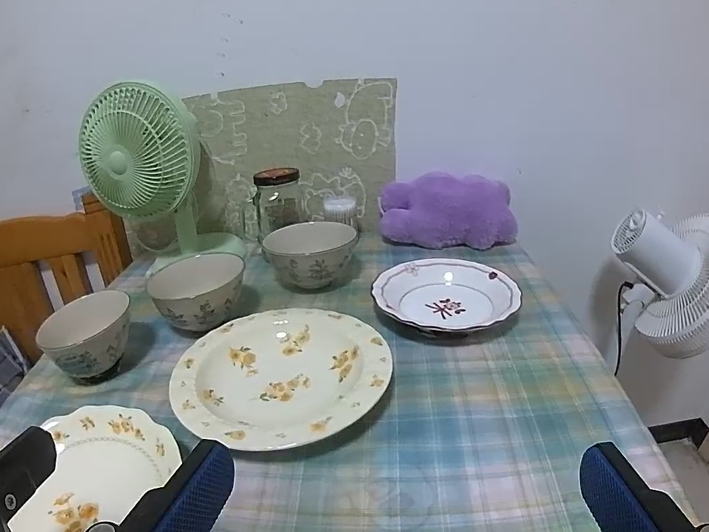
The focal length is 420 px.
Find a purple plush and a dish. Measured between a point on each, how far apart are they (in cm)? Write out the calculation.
Purple plush: at (437, 210), depth ≈ 65.8 cm
Dish: at (441, 296), depth ≈ 52.9 cm
Offset in the image plane ≈ 14.9 cm
Depth offset = 65.8 − 52.9 = 12.9 cm
Total distance = √(offset in the image plane² + depth offset²) = √(14.9² + 12.9²) = 19.7 cm
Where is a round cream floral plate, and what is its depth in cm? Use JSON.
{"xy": [278, 379], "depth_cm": 39.1}
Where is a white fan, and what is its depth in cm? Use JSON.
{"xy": [693, 268], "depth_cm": 60.4}
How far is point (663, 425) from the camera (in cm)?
114.7
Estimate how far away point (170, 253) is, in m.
0.64
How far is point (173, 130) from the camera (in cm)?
44.2
